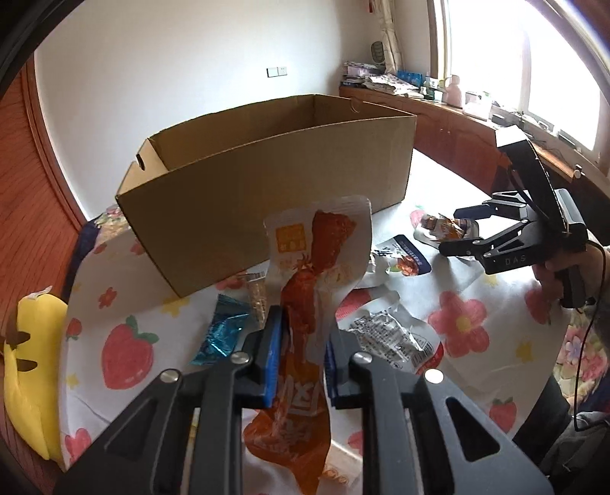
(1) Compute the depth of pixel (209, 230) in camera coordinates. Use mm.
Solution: Looks like 181 millimeters.
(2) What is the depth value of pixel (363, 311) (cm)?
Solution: About 18.8 centimeters.
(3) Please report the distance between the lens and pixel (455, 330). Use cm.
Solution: 16.2 centimeters from the camera.
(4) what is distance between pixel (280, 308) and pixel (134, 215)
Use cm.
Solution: It comes to 12.8 centimeters.
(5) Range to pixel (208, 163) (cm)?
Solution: I'd estimate 14.5 centimeters.
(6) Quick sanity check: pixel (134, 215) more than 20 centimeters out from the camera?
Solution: No
